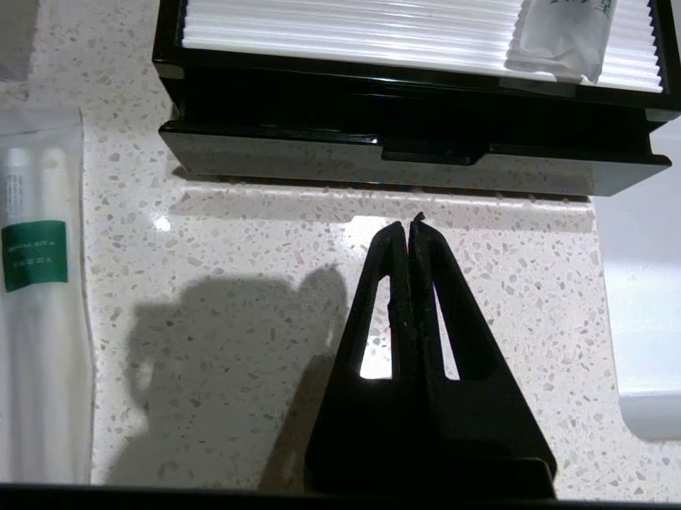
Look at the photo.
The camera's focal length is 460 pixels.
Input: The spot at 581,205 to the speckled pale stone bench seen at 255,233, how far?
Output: 6.9 inches
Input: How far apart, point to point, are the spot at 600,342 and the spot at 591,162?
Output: 3.8 inches
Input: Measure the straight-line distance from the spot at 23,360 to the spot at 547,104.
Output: 9.4 inches
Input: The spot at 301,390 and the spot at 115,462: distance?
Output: 3.2 inches
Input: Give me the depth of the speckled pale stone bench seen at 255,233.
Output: 8.9 inches
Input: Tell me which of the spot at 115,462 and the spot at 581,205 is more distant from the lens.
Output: the spot at 581,205
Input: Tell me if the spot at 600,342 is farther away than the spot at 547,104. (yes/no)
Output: yes
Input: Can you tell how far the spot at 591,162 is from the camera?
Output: 7.6 inches
